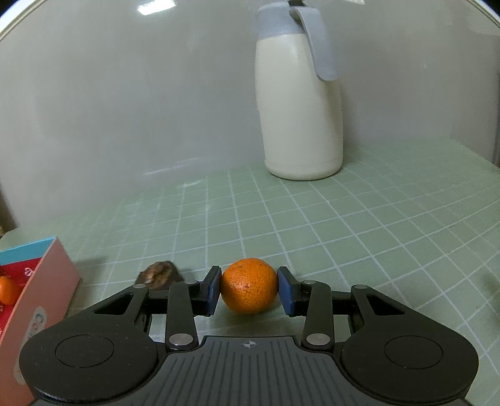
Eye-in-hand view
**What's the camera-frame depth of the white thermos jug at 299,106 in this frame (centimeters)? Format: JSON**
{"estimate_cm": 26.5}

